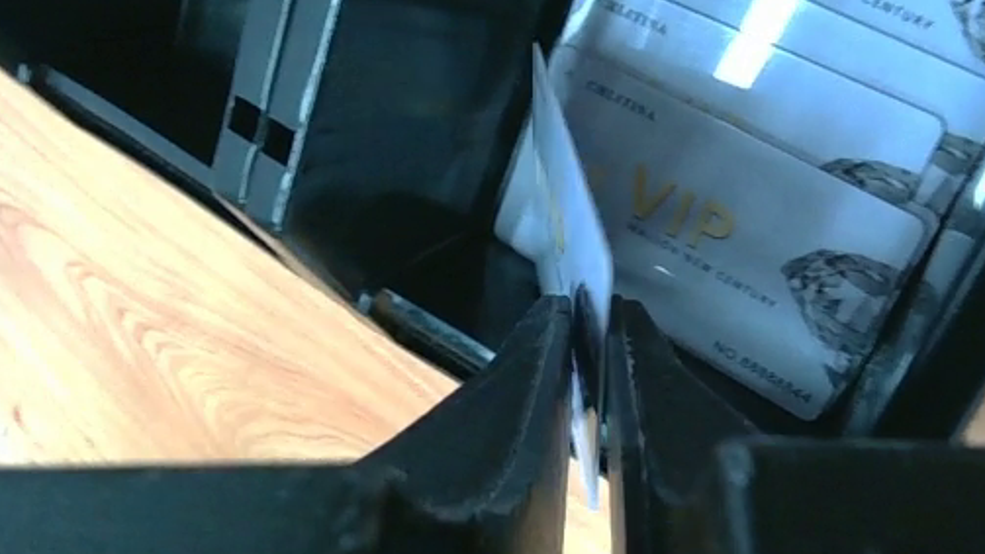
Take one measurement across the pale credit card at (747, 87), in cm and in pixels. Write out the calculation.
True size ~ 2.1 cm
Edges: (731, 121), (775, 31)
Apparent size = sqrt((775 - 731)**2 + (121 - 31)**2) = 100 px
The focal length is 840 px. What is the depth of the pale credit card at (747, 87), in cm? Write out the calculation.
Distance from the camera = focal length * true size / apparent size = 840 * 2.1 / 100 = 17.6 cm
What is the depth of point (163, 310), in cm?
28.8
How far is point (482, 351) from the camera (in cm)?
17.7
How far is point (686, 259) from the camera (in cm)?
19.5
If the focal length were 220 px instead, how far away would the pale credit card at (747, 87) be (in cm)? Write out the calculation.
Distance from the camera = focal length * true size / apparent size = 220 * 2.1 / 100 = 4.6 cm
